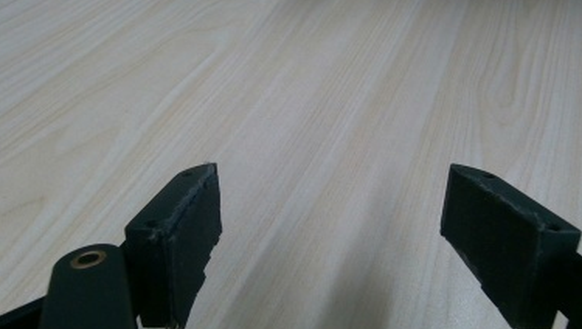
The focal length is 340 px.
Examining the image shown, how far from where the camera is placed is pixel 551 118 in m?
0.171

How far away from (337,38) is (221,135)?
3.87 inches

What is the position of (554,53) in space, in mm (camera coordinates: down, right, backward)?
(-69, 164, -201)

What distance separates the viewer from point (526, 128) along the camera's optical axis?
0.550 ft

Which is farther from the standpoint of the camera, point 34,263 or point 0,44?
point 0,44

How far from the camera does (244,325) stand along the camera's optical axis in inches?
4.58

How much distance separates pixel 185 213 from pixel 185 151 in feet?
0.288

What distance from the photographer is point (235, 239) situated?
13.3 centimetres

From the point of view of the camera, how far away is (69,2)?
8.60 inches

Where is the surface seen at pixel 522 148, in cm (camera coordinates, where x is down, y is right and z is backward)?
(-0.8, 11.4, -16.0)

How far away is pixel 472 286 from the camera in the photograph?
4.87 inches

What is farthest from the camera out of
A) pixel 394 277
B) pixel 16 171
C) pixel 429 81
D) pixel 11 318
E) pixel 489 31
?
pixel 489 31

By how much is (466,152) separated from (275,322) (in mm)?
116

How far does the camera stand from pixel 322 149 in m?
0.158

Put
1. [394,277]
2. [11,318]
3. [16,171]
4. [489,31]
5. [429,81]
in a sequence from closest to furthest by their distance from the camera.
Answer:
[11,318]
[394,277]
[16,171]
[429,81]
[489,31]

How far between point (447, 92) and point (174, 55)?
154mm

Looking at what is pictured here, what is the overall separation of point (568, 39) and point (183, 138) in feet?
0.802

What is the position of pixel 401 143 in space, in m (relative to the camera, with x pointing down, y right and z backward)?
(-0.010, 0.053, -0.161)

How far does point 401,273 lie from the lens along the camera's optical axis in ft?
0.415

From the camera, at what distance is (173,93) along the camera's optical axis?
6.94 inches

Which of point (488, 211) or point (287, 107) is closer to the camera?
point (488, 211)

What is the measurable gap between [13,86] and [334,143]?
16.7cm

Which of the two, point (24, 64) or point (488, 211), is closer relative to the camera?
point (488, 211)
